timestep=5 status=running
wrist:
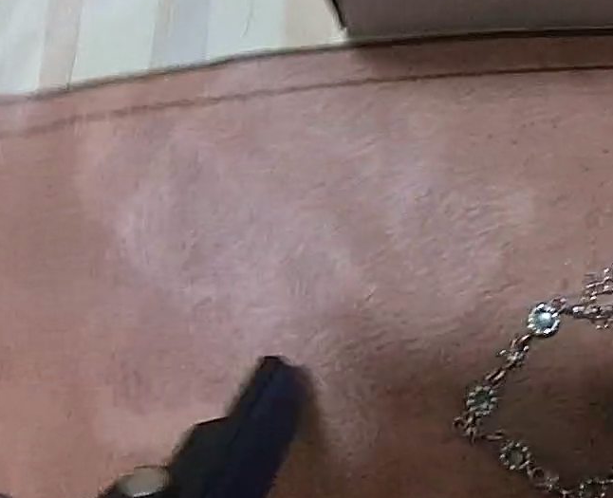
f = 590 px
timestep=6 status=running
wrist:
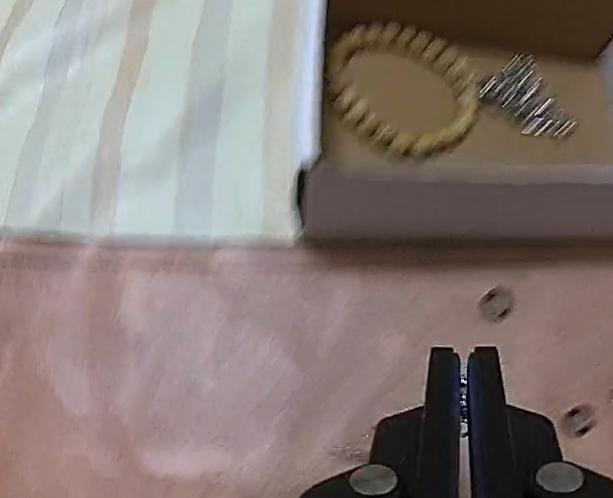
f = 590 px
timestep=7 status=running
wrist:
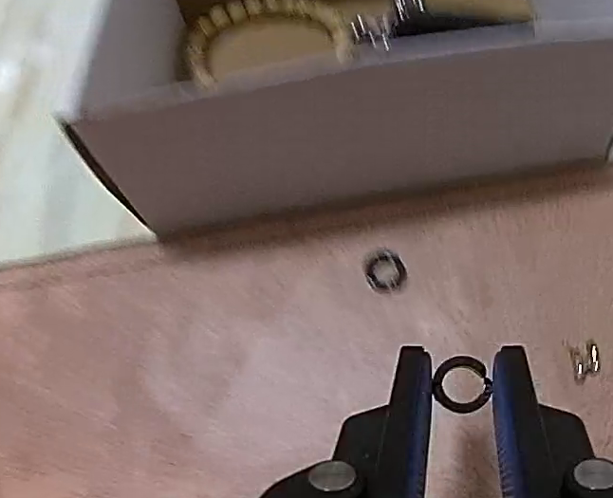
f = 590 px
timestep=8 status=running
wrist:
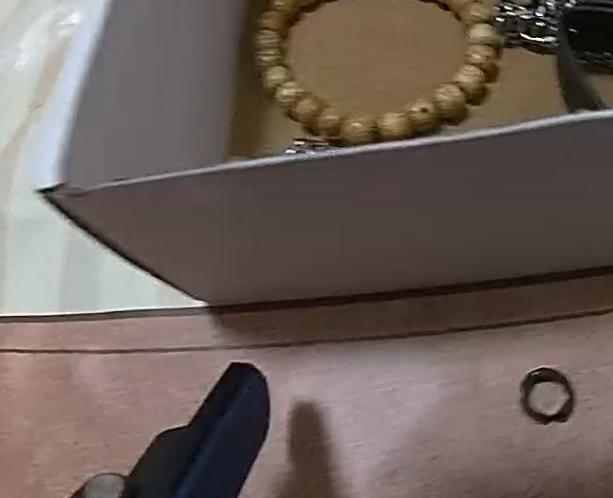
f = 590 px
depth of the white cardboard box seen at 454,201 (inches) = 3.7
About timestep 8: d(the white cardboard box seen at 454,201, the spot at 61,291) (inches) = 5.2
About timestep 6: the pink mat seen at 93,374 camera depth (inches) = 8.9
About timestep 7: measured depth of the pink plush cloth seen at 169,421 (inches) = 7.3
